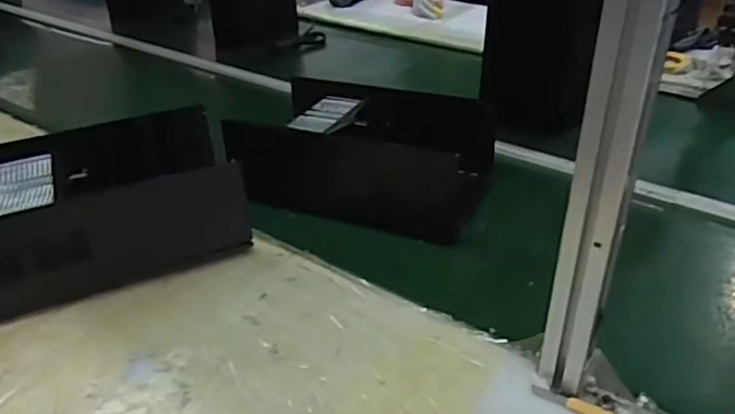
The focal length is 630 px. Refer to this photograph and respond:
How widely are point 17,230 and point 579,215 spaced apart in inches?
22.18

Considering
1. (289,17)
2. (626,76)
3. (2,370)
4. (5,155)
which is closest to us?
(626,76)

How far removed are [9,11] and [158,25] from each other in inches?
15.37

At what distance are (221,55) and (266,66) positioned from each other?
128mm

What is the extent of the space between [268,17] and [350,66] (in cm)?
24.5

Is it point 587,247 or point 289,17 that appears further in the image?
point 289,17

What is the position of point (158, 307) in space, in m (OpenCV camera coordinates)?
(-0.243, 0.117, 0.734)

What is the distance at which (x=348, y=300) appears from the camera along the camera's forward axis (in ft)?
2.353

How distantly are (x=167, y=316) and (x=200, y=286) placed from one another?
62 mm

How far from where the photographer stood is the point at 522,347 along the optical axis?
0.647m

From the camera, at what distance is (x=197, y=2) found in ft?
6.438

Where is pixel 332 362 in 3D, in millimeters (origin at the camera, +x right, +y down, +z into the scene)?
(-36, 160, 644)

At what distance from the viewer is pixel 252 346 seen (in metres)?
0.667

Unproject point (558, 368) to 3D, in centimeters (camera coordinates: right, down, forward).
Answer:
(18.0, 15.2, 58.3)

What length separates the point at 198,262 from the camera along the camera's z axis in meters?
0.795

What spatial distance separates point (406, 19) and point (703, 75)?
31.51 inches

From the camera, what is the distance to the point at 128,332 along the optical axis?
693 millimetres

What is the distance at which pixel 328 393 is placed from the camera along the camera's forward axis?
1.999 ft

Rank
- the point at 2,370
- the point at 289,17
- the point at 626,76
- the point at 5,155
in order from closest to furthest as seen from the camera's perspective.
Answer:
1. the point at 626,76
2. the point at 2,370
3. the point at 5,155
4. the point at 289,17

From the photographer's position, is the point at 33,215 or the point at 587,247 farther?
the point at 33,215

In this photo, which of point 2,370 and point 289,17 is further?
point 289,17

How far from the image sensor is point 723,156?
1.226 metres

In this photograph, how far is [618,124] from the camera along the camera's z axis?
1.479 feet
